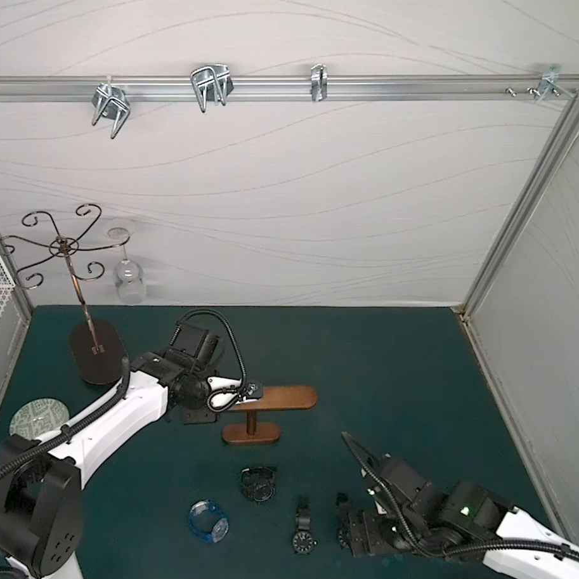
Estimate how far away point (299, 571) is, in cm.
83.3
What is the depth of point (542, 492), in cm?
95.6
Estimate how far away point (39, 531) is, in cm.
46.4
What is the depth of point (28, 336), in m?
1.183
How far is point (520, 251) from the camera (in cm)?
107.6
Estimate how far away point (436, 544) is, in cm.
54.4
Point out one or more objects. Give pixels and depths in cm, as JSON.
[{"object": "hanging clear wine glass", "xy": [129, 276], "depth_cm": 99.6}, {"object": "black wire glass holder stand", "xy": [98, 347], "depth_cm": 113.4}, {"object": "chunky black digital watch", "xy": [258, 482], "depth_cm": 87.7}, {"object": "slim black analog watch", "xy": [303, 542], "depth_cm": 84.2}, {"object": "blue translucent watch", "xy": [205, 518], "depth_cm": 88.0}]
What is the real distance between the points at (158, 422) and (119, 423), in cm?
8.4
